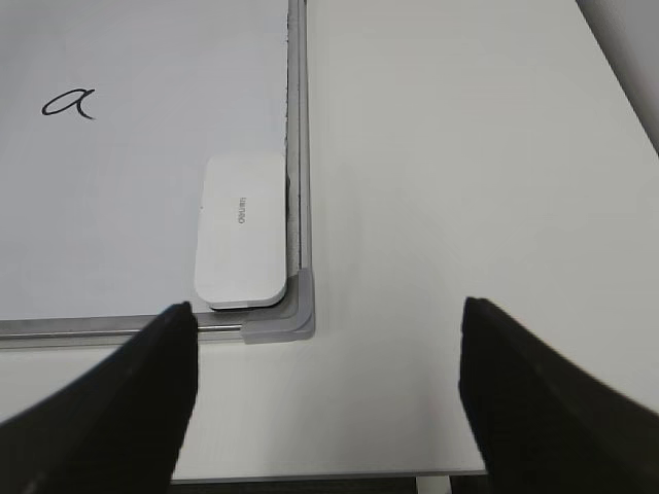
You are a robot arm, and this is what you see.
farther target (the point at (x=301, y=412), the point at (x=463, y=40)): point at (x=463, y=40)
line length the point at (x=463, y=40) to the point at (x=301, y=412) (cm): 40.5
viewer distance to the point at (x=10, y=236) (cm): 39.8
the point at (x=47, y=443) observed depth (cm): 6.7
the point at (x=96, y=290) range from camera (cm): 37.0
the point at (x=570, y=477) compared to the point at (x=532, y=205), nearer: point at (x=570, y=477)
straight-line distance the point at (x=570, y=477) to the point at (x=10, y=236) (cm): 43.3
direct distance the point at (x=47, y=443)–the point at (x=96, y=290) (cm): 33.2
